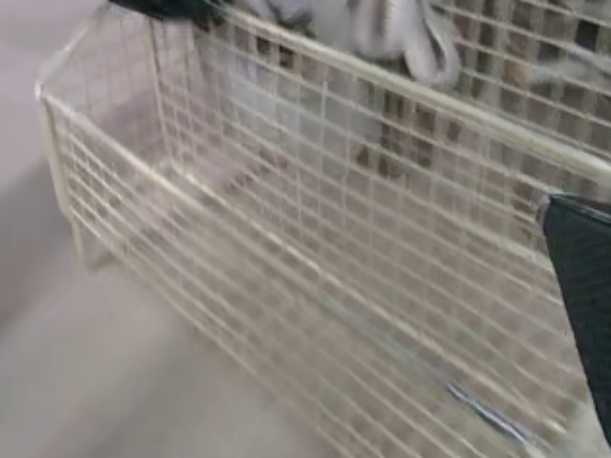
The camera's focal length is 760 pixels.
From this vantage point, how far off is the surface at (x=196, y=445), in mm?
Around 299 mm.
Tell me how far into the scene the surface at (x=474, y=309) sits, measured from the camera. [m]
Approximately 0.337 m.
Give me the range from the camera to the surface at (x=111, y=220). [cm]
Around 39.0 cm.
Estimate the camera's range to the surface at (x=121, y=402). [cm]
Somewhere near 31.5 cm.
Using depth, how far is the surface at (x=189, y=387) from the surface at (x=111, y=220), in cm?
Just about 11.2 cm.
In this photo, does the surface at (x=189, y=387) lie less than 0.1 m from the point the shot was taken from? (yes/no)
no
